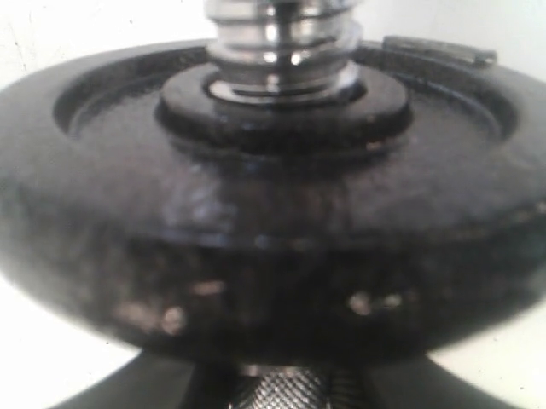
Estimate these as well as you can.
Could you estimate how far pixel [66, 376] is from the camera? about 0.208 meters
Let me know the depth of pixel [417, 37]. about 0.162 meters
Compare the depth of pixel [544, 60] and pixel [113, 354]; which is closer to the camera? pixel [544, 60]
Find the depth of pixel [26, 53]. about 0.183 meters
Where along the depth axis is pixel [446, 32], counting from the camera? about 0.161 meters
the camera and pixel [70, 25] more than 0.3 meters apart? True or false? false
